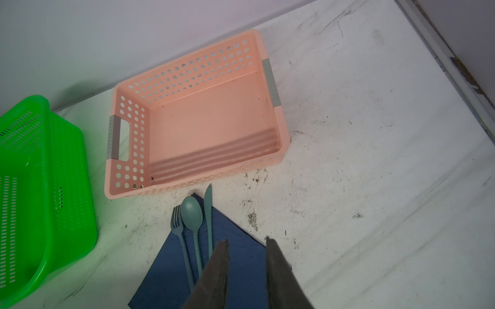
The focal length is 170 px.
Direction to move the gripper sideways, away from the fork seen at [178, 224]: right.
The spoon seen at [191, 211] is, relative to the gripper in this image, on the left.
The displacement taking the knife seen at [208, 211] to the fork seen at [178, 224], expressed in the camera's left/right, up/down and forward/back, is 2.0 inches left, 0.8 inches down and 0.1 inches back.
